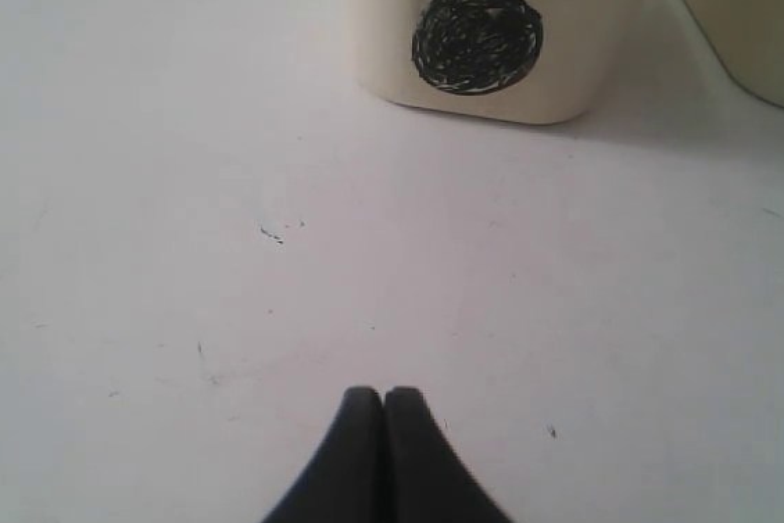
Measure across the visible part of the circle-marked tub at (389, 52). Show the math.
Real size ~ 10.9 cm
Opposite edges: (354, 38), (620, 38)
Size in the image = 620 - 354 = 266 px
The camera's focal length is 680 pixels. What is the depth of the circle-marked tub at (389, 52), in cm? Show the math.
Distance = focal length * real size / size in the image = 680 * 10.9 / 266 = 27.9 cm
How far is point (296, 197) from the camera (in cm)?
28.1
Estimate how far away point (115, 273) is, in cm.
25.1
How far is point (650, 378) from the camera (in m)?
0.234
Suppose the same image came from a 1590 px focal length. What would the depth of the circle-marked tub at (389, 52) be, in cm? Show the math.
Distance = focal length * real size / size in the image = 1590 * 10.9 / 266 = 65.2 cm
